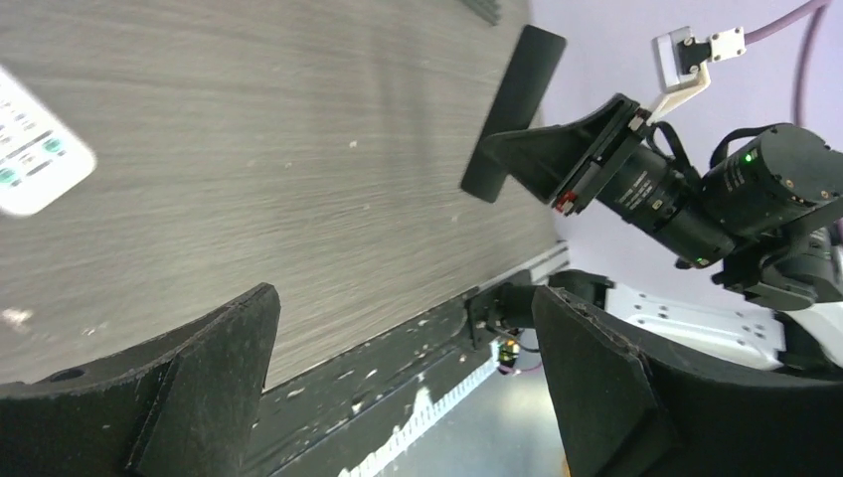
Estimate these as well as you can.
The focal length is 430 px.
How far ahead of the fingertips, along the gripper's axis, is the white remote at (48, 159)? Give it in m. about 0.088 m
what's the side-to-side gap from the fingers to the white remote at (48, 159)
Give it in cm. left 18.5 cm
